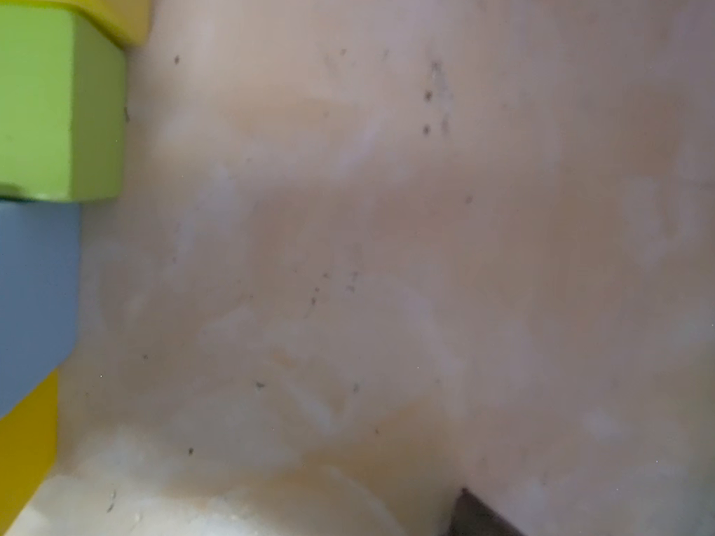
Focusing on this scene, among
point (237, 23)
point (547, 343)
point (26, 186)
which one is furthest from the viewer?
point (547, 343)

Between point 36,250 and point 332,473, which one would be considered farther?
point 332,473

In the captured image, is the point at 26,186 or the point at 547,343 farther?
the point at 547,343

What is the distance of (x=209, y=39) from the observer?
0.081 meters

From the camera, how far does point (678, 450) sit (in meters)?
0.111

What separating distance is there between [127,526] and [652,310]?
11.2cm

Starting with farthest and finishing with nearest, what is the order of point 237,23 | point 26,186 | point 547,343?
point 547,343, point 237,23, point 26,186

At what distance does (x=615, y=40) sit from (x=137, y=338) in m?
0.099

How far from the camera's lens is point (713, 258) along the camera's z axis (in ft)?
0.343

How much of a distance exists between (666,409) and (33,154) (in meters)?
0.120

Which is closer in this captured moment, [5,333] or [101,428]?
[5,333]

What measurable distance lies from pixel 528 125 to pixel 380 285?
3.6cm

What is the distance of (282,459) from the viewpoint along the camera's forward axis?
98 millimetres

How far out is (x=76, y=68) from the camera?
5.9cm

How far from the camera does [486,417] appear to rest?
103mm

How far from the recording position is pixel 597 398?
0.106 m

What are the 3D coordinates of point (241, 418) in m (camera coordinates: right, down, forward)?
(-0.024, 0.029, 0.095)

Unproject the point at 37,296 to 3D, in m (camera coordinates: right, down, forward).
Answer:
(-0.053, 0.004, 0.068)

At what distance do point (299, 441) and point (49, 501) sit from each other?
58 mm

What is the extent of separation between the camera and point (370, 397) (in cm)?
9.9

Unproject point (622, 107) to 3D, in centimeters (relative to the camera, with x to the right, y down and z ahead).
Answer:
(4.3, -2.6, 9.7)

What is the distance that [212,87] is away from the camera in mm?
83
